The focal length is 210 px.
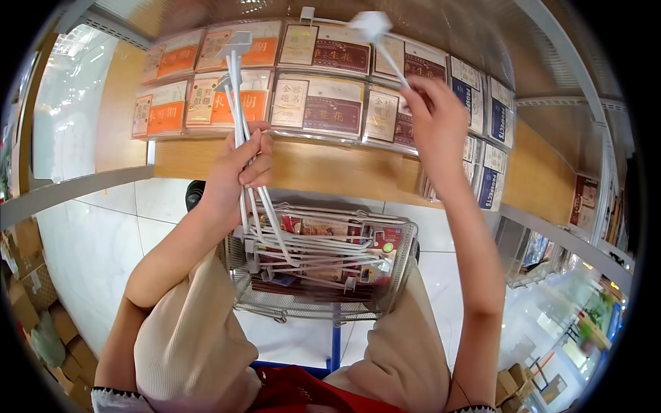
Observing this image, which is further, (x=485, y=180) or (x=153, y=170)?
(x=153, y=170)

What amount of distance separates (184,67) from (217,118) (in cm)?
13.4

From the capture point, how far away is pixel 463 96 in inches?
11.15

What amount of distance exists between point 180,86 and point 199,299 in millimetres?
340

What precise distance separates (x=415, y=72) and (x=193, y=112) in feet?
1.239

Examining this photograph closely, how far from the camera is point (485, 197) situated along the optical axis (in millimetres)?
348

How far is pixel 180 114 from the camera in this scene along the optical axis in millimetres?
281

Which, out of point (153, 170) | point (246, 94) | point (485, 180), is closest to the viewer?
point (246, 94)

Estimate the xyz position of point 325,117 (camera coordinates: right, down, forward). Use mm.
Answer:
(10, -138, 308)

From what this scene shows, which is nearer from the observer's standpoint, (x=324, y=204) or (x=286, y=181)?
(x=286, y=181)

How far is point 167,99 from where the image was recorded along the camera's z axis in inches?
10.67

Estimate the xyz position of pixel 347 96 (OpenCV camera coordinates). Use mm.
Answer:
(45, -172, 299)

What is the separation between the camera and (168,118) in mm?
281

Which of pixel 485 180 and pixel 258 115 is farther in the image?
pixel 485 180

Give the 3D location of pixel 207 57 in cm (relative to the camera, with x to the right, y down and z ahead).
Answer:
(-18.9, -25.5, 25.8)

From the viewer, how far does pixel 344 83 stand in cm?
29.5

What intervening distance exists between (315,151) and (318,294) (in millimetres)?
316

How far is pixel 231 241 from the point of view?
0.391 metres

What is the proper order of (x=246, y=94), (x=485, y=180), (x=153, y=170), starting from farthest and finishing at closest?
(x=153, y=170), (x=485, y=180), (x=246, y=94)

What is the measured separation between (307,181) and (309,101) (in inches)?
6.50

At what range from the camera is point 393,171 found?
39.9 centimetres

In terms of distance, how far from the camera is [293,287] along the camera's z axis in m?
0.448

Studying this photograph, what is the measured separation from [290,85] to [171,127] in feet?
0.726
